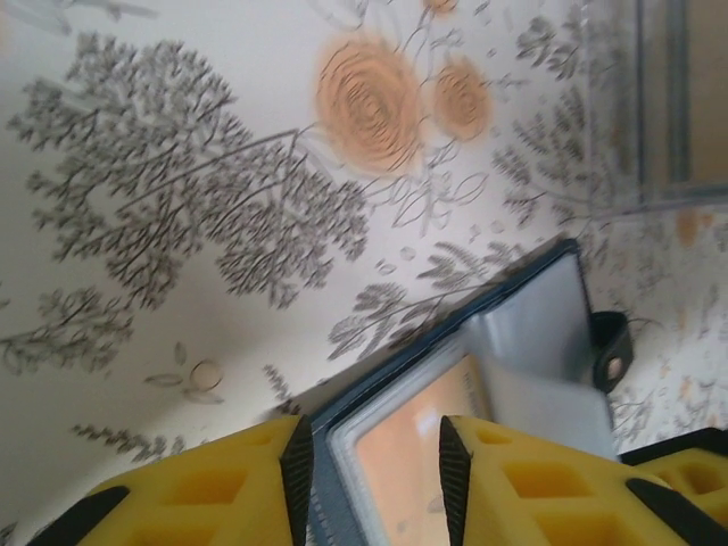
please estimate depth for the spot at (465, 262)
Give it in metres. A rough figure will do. Around 0.16 m
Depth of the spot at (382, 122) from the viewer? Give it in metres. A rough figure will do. Around 0.14 m
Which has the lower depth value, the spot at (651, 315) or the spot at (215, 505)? The spot at (215, 505)
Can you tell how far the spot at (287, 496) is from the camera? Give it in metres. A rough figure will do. Around 0.07 m
